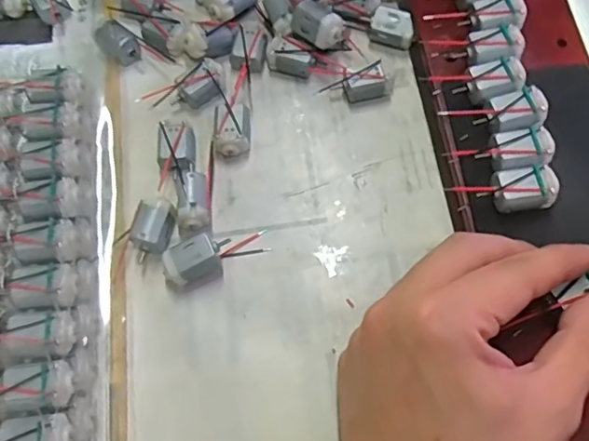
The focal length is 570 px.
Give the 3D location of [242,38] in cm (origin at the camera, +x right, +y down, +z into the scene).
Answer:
(-3.0, -10.5, 33.0)

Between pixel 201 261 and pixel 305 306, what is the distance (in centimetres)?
5.6

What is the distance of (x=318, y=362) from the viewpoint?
0.27m

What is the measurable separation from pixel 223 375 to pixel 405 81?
0.632ft

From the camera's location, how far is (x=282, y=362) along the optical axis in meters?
0.27

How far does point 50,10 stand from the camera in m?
0.35

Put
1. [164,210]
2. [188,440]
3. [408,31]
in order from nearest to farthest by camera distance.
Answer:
[188,440] < [164,210] < [408,31]

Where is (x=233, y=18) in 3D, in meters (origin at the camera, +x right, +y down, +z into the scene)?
(-0.036, -0.119, 0.335)

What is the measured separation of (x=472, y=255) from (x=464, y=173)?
63mm

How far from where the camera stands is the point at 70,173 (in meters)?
0.29

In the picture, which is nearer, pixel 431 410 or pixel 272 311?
pixel 431 410

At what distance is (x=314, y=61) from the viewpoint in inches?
12.93

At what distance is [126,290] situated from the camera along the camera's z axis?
0.958ft

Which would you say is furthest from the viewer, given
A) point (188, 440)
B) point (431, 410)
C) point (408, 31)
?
point (408, 31)

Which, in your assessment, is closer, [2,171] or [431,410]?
[431,410]

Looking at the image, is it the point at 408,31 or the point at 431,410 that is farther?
the point at 408,31

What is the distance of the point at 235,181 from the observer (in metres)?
0.31

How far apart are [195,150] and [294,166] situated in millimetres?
55

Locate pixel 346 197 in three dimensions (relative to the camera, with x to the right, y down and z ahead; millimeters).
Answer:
(28, -12, 305)

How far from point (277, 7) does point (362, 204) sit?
5.12 inches

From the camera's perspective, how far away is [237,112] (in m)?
0.31

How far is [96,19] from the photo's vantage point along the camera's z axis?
0.36m

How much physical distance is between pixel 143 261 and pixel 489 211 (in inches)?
6.88
